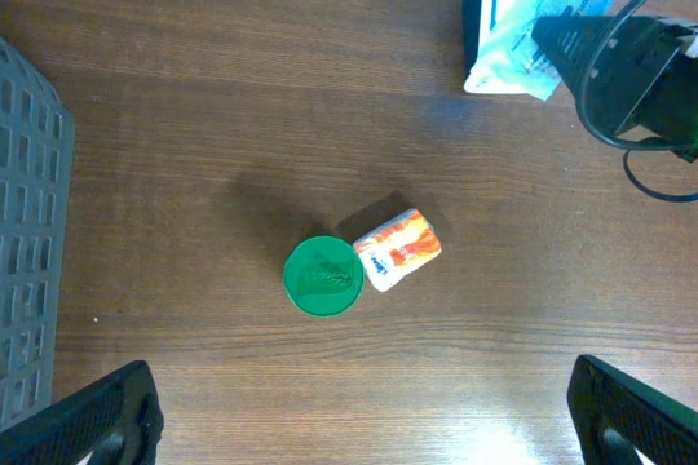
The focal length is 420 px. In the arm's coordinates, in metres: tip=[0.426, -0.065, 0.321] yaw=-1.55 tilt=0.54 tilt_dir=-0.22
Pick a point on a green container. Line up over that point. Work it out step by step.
Green container: pixel (322, 266)
Going straight down, the gripper lands at: (322, 294)
Gap right in the picture ≈ 0.000 m
Gap up in the picture ≈ 0.023 m
Picture right, in the arm's axes = (cos(yaw), sin(yaw)) = (cos(-1.55), sin(-1.55)) = (0.021, -1.000)
Picture up, in the arm's axes = (-sin(yaw), cos(yaw)) = (1.000, 0.021)
Move = gap right × picture right + gap up × picture up = 0.000 × (0.021, -1.000) + 0.023 × (1.000, 0.021) = (0.023, 0.000) m
New position = tip + move = (0.426, -0.065) + (0.023, 0.000) = (0.449, -0.065) m
Length of the move = √(0.023² + 0.000²) = 0.023 m
Lined up before the move (within 0.02 m)? 0.023 ≥ 0.02, so no
